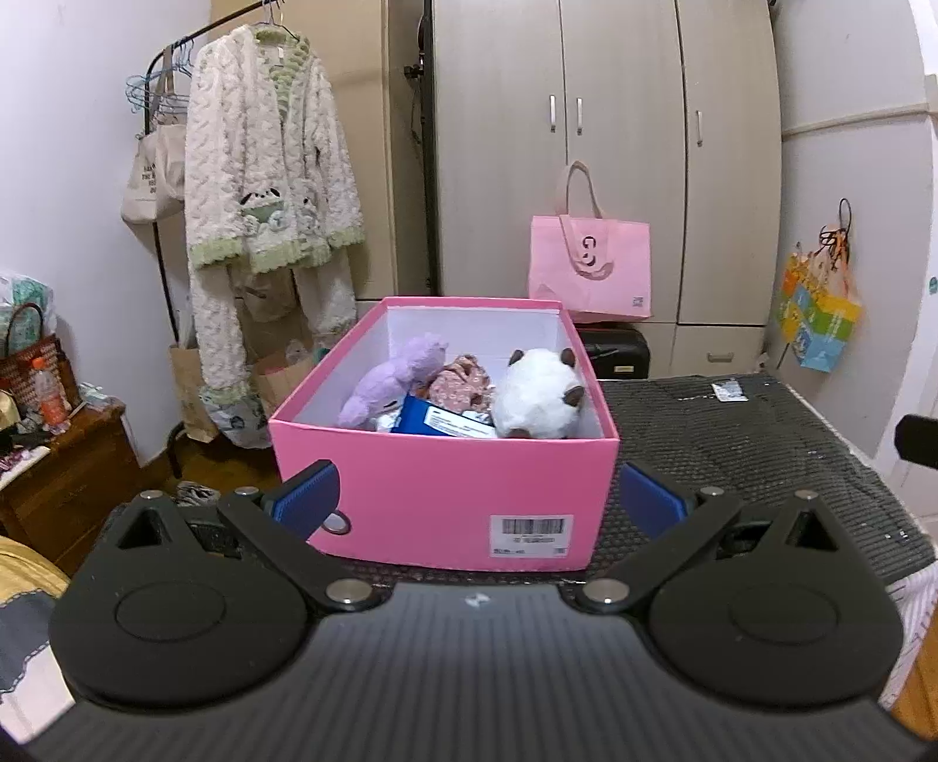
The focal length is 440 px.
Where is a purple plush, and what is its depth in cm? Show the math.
Pixel: (421, 358)
Endpoints: (338, 418), (444, 341)
Apparent size = sqrt((444 - 338)^2 + (418 - 341)^2) = 131 px
Actual size: about 11.2 cm
Distance from the camera = focal length * actual size / apparent size = 440 * 11.2 / 131 = 37.6 cm
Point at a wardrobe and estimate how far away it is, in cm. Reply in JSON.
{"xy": [662, 94], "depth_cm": 96.8}
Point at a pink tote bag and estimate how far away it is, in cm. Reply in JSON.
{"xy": [587, 263], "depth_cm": 106.6}
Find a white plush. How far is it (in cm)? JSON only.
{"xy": [539, 395], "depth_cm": 32.6}
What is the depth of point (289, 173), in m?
0.976
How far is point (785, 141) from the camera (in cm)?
99.1
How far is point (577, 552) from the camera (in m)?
0.255
